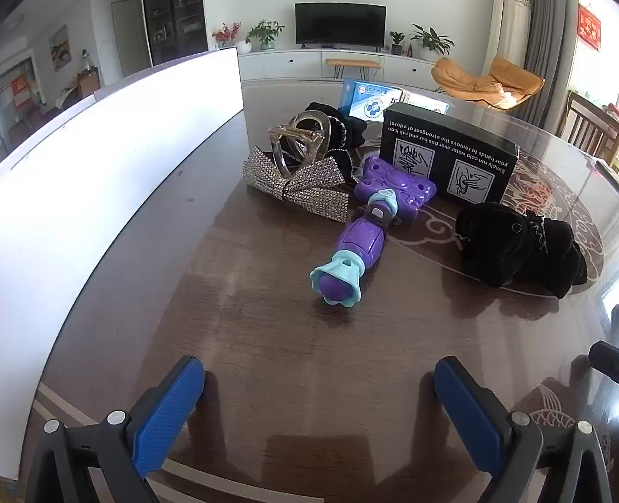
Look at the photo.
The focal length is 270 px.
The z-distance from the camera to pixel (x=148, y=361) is 112 millimetres.
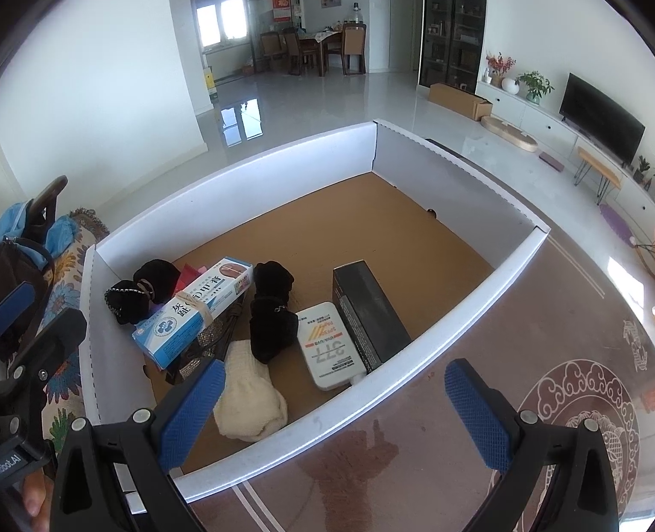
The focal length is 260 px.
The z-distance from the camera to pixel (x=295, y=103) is 2374 millimetres.
